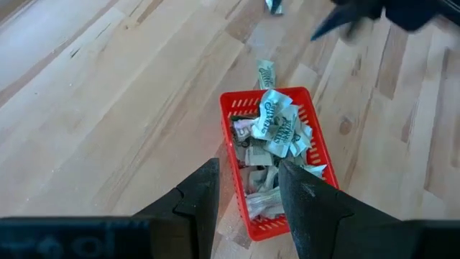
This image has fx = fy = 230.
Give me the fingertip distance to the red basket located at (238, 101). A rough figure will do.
17cm
